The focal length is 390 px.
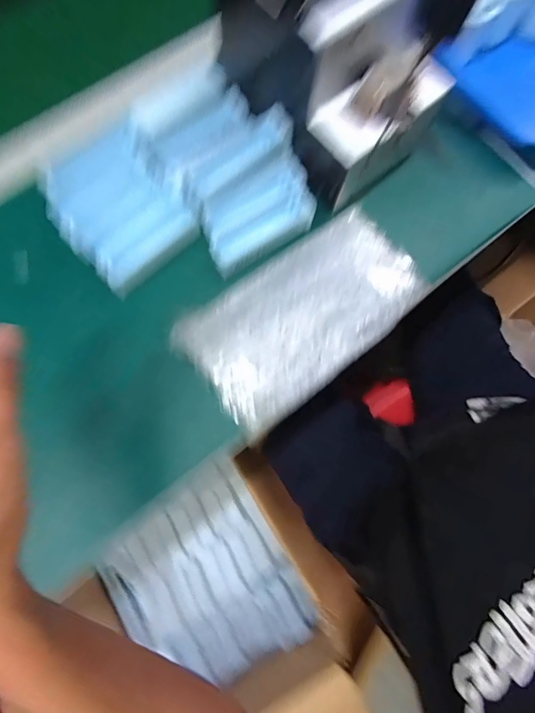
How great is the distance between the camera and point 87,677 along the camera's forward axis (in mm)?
209

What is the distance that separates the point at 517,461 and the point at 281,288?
0.246 metres

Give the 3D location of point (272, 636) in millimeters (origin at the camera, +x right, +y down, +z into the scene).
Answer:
(9, 533, 736)

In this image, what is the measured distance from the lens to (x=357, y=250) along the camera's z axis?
15.54 inches

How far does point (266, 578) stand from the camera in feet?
2.509

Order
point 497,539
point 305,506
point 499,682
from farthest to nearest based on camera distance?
point 305,506
point 497,539
point 499,682

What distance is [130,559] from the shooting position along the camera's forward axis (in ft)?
2.457

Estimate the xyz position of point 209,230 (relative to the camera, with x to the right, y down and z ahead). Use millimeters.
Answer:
(-55, -121, 369)

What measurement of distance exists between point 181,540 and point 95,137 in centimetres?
71.0

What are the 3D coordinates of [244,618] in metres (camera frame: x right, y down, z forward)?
(-0.044, 0.507, 0.749)

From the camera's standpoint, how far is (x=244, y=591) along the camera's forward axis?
2.500 ft

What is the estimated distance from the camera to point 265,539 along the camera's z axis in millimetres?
788

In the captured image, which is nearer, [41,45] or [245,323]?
[245,323]

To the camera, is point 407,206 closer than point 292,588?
Yes

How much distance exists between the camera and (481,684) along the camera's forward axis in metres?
0.170

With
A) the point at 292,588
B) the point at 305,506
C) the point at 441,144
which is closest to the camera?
the point at 441,144

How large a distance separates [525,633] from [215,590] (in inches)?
28.27

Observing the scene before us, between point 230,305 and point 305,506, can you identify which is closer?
point 230,305

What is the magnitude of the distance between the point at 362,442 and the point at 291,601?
409 mm

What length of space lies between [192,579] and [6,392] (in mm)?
714

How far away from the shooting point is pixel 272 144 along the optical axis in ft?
1.169

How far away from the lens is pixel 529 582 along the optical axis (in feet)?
0.615

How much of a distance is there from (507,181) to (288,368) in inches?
12.56
